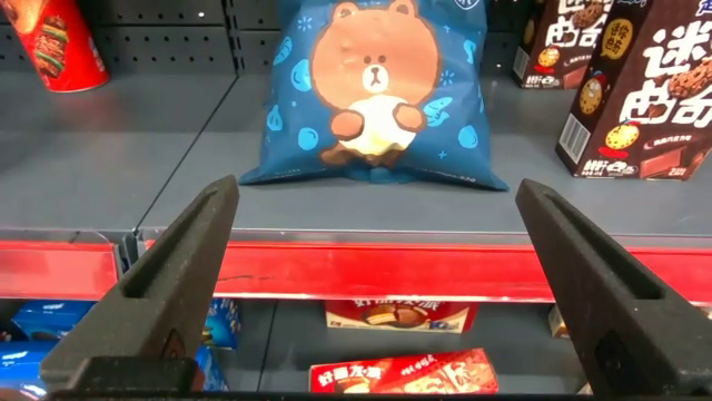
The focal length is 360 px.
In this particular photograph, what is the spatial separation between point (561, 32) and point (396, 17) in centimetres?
26.1

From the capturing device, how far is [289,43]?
0.799ft

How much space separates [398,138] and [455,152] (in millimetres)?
41

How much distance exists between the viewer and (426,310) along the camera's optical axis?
0.598m

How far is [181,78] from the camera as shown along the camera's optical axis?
1.453ft

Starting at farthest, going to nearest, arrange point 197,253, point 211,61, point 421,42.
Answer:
1. point 211,61
2. point 421,42
3. point 197,253

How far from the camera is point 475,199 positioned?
26.8cm

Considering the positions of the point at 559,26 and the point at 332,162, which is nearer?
the point at 332,162

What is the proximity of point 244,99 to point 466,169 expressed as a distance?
262 mm

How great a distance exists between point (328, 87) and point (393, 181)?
8.7 centimetres

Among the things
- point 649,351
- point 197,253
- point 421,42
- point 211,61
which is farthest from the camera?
point 211,61

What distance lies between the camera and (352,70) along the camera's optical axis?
23.7 centimetres

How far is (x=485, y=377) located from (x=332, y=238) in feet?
1.172

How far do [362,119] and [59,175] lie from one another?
255 millimetres

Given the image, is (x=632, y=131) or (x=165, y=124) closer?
(x=632, y=131)

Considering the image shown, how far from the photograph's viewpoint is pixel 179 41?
435mm

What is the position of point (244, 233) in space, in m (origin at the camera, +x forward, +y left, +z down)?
(0.246, 0.075, 0.023)

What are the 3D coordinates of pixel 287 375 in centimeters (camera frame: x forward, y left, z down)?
(58.4, 10.8, 28.4)

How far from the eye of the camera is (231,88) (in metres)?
0.420

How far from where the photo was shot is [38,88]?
421 mm

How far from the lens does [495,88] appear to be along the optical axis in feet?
1.421

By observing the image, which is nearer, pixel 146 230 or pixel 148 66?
pixel 146 230

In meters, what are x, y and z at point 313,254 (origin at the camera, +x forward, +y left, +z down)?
(0.242, 0.028, 0.036)
